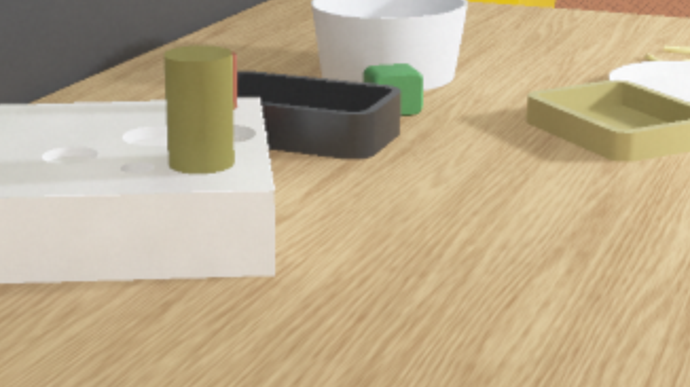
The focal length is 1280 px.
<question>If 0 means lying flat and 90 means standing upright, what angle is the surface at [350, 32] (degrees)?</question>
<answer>Approx. 82°.</answer>
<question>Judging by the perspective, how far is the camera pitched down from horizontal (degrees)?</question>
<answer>Approx. 20°.</answer>
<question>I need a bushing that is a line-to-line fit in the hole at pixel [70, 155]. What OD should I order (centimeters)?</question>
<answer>Approx. 3.4cm.</answer>
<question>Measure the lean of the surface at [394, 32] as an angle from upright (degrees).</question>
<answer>Approx. 8°.</answer>
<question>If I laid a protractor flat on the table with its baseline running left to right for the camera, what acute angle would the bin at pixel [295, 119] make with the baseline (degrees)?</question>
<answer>Approx. 22°.</answer>
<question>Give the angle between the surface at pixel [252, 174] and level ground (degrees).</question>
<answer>Approx. 0°.</answer>
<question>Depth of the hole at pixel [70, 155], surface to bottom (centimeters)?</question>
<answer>Approx. 0.6cm.</answer>
